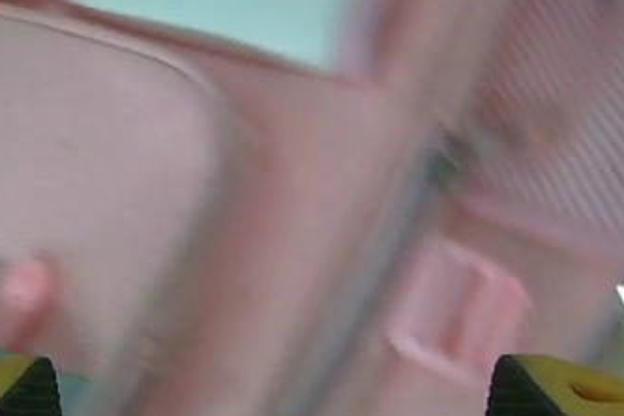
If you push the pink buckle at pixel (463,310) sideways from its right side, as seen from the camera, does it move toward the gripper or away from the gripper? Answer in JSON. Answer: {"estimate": "toward the gripper"}
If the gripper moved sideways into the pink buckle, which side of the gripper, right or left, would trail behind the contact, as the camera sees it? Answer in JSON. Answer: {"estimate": "left"}
